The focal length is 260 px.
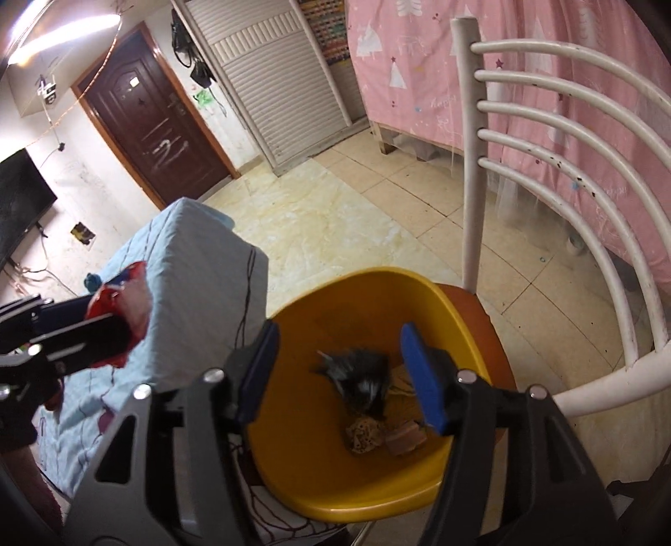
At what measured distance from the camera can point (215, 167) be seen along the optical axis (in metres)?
2.235

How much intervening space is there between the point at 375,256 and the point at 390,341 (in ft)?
2.656

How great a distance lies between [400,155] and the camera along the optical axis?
154.5 cm

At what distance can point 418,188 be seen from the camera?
1292mm

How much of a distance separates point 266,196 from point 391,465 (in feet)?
6.095

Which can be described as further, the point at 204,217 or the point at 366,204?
the point at 366,204

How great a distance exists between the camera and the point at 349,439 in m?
0.324

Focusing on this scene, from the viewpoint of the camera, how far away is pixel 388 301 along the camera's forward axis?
0.275 metres

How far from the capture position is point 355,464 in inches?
11.29

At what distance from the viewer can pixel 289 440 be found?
23.0cm

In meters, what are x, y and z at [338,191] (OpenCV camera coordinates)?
(-0.007, -0.445, 1.527)

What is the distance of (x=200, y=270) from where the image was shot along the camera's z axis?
0.870 feet

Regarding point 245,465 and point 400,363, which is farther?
point 400,363

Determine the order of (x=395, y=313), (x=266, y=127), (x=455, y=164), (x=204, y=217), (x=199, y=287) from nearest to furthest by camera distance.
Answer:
(x=199, y=287) → (x=395, y=313) → (x=204, y=217) → (x=455, y=164) → (x=266, y=127)

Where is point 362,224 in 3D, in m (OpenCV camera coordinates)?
(0.112, -0.197, 1.268)

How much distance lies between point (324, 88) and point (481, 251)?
164.6cm

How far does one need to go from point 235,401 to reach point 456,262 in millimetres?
1011
